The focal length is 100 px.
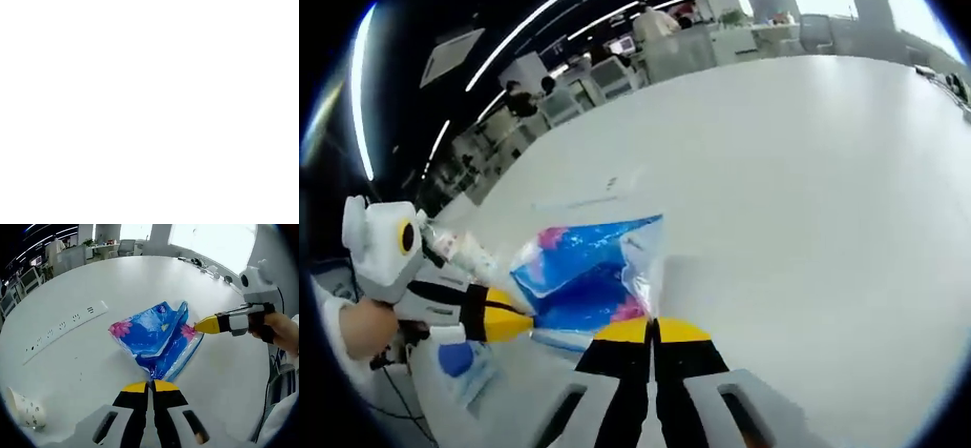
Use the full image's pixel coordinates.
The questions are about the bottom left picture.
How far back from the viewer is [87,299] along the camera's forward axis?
24.6 centimetres

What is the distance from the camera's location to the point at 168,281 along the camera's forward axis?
38.8cm

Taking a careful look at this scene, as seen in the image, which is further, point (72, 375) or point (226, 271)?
point (226, 271)

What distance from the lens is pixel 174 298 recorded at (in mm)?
305

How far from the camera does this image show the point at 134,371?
0.157 metres

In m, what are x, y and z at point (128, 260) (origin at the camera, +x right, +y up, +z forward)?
(-0.141, 0.502, 0.548)

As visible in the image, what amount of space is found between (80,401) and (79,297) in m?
0.281

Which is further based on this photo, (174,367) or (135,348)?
(174,367)

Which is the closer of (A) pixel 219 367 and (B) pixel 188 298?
(A) pixel 219 367

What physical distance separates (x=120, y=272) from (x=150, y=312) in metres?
0.375

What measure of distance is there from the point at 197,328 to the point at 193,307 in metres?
0.155

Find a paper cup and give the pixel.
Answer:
[22,407]

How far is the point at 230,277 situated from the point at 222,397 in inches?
53.32

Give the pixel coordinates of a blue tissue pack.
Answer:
(154,336)

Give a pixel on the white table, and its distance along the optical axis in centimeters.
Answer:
[113,283], 32.0 centimeters

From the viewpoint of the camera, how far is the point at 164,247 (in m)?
0.988

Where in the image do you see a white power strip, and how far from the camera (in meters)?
[64,331], 0.175 meters

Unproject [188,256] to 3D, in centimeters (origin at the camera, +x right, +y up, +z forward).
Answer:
(81.0, 166.9, 156.1)

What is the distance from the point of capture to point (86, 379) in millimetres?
133

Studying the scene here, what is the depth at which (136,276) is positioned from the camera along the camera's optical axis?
378mm

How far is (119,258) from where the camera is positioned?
0.587 meters
